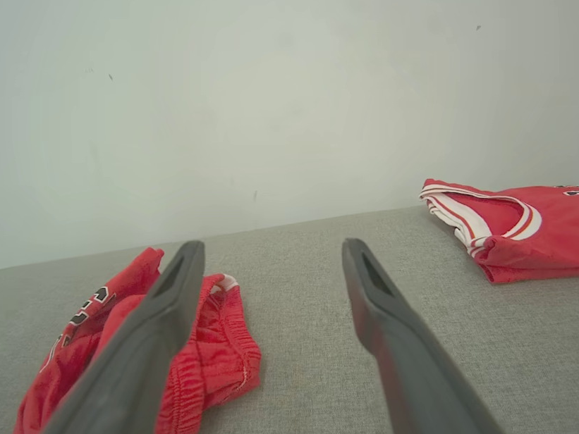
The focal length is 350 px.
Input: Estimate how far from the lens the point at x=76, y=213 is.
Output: It's about 67.3 cm away.
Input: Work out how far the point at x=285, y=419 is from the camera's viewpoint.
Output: Looks like 20.8 cm.
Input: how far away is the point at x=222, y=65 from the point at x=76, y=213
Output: Roughly 40.8 cm.
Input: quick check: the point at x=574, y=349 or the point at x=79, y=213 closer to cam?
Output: the point at x=574, y=349
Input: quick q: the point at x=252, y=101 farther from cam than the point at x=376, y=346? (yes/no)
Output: Yes
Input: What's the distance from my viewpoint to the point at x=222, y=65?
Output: It's roughly 55.6 cm from the lens.
